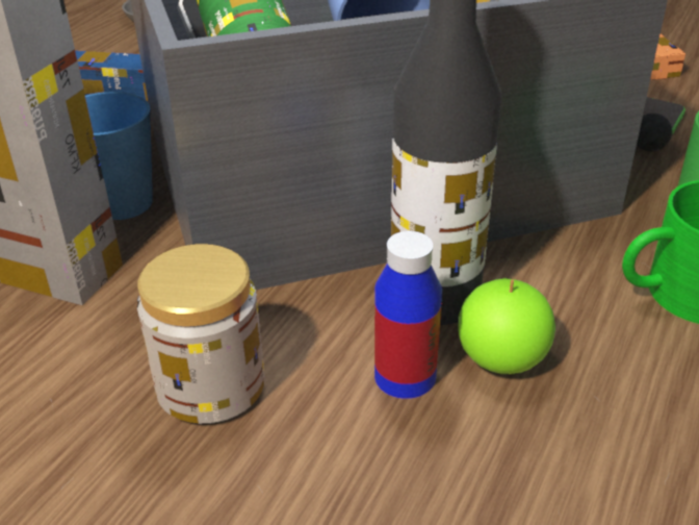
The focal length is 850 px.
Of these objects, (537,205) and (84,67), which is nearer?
(537,205)

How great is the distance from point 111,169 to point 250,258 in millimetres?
166

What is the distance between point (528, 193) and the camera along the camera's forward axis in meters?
0.75

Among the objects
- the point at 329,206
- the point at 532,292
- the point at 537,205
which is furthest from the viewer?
the point at 537,205

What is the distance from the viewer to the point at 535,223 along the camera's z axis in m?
0.77

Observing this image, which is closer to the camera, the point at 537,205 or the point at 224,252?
the point at 224,252

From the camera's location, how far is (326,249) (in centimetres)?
71.7

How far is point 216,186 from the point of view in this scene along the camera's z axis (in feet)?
2.13

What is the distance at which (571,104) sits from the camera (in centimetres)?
70.7

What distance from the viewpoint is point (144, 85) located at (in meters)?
0.99

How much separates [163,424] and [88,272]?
168 millimetres

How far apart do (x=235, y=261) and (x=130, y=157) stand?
24.2 centimetres

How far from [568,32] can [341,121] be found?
194mm

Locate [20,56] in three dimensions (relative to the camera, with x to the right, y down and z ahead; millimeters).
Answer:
(-221, -138, 578)

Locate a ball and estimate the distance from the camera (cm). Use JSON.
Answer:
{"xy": [654, 132], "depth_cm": 86.7}

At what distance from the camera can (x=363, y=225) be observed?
2.342 feet

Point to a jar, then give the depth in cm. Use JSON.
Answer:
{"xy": [202, 332], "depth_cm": 54.7}

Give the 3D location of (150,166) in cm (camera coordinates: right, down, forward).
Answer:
(-18.6, -9.0, 80.0)

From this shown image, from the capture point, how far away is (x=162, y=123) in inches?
28.92
